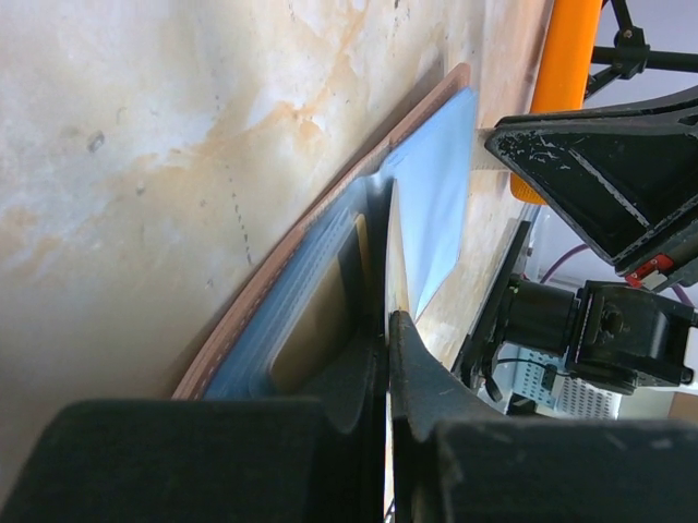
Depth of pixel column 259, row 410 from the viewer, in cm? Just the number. 3.4
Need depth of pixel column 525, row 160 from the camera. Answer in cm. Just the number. 21.3
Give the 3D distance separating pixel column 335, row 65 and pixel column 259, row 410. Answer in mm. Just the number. 99
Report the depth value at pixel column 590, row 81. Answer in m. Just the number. 0.392
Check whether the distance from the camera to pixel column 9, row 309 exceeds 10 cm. nope
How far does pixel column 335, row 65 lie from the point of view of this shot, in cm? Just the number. 11.5
